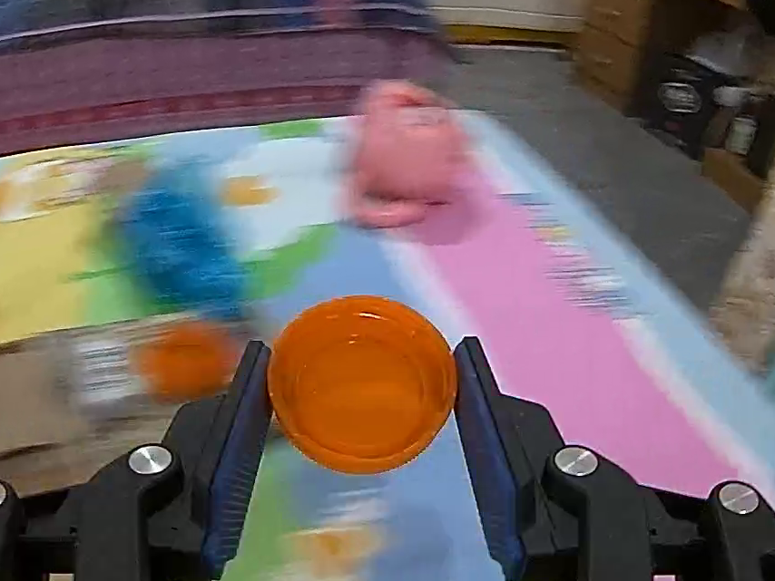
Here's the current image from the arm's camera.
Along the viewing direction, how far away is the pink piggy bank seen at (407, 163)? 0.361 m, roughly.
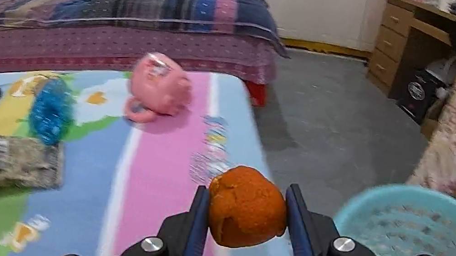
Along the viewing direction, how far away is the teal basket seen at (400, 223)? 0.306 m, roughly.
